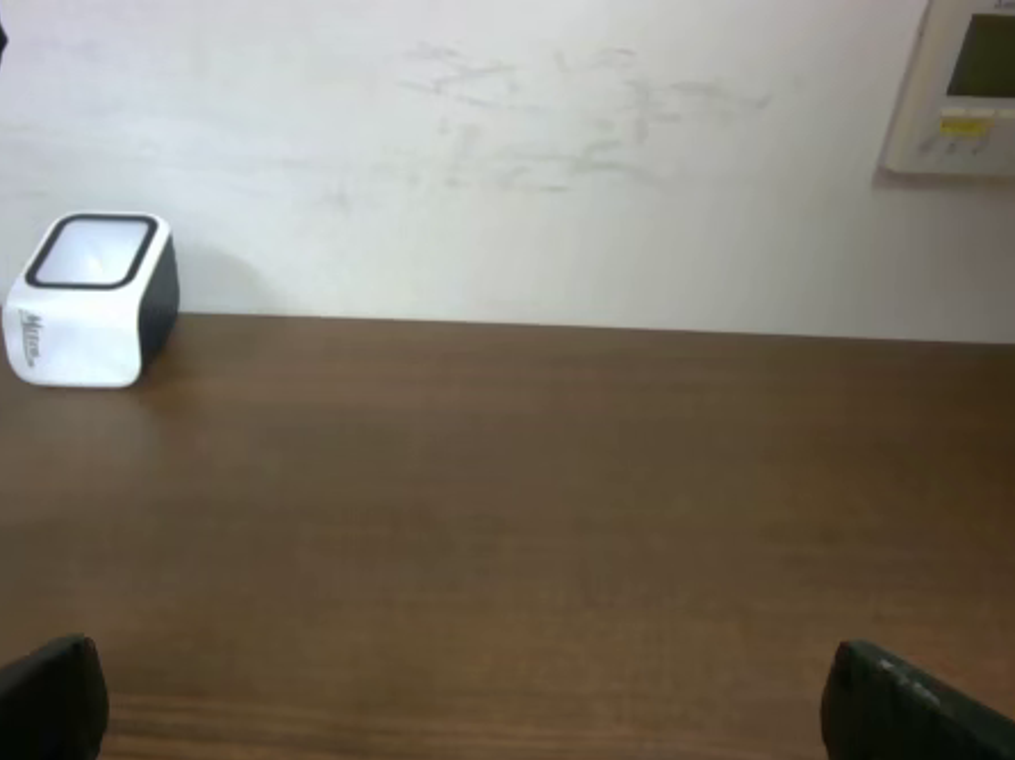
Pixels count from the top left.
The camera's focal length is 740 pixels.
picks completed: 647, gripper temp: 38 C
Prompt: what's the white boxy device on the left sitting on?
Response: It's sitting on the brown wooden surface, next to the wall.

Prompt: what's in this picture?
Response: A mostly bare brown wooden surface with a white and black device at the left, a scuffed white wall behind it, part of a wall-mounted panel at the upper right, and two dark gripper fingers at the bottom corners.

Prompt: Can you estimate how wide the scanner at (92,296) actually is? [m]
Response: 0.12 metres

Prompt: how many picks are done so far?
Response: 647 picks are done.

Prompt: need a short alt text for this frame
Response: A white and black boxy device on a brown wooden surface against a scuffed white wall, with dark gripper tips at the bottom corners.

